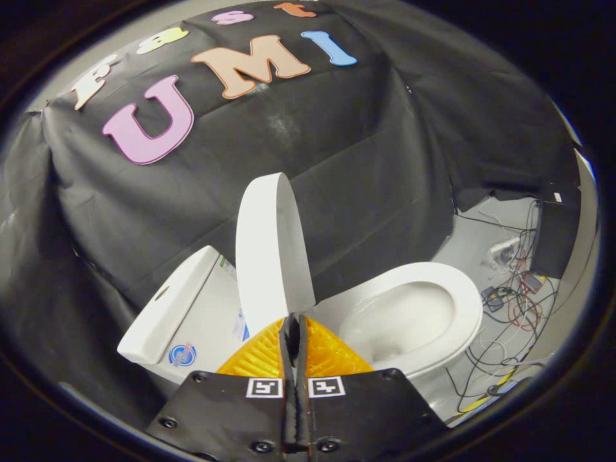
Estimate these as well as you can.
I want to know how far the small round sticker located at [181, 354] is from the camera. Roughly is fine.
From the lens, the small round sticker located at [181, 354] is about 20 cm away.
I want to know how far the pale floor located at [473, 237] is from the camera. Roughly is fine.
From the lens, the pale floor located at [473, 237] is about 84 cm away.
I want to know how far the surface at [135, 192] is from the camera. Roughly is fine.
From the lens, the surface at [135, 192] is about 47 cm away.
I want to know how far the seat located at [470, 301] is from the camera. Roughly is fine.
From the lens, the seat located at [470, 301] is about 29 cm away.
